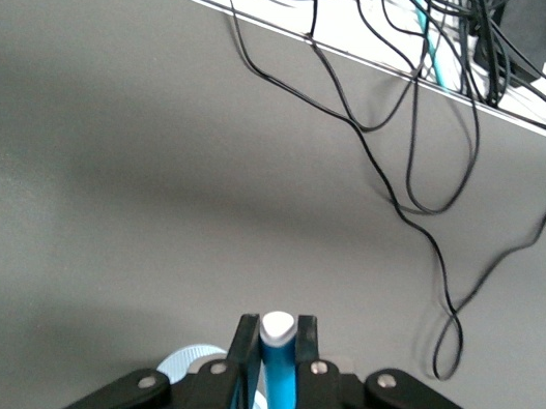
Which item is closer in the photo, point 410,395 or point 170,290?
point 410,395

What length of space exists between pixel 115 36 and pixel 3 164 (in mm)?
138

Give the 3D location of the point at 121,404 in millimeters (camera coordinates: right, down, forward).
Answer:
(-39, 51, 105)

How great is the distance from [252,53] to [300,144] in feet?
0.326

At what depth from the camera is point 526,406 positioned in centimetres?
45.9

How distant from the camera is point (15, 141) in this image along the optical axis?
0.323 metres

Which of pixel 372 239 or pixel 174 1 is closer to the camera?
pixel 174 1

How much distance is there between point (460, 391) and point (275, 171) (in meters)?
0.320

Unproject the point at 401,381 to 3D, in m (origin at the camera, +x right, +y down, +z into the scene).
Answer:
(0.035, 0.049, 0.107)

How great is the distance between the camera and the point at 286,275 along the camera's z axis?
1.251 ft

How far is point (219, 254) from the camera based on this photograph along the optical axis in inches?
14.32

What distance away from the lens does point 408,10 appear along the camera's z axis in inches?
17.54

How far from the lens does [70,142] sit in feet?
1.098

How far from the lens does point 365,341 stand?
0.401 metres

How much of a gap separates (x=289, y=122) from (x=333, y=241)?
0.125 meters

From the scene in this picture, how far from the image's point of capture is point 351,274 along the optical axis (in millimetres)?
402

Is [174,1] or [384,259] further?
[384,259]

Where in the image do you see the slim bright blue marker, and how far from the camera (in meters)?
(279, 378), 0.151 meters
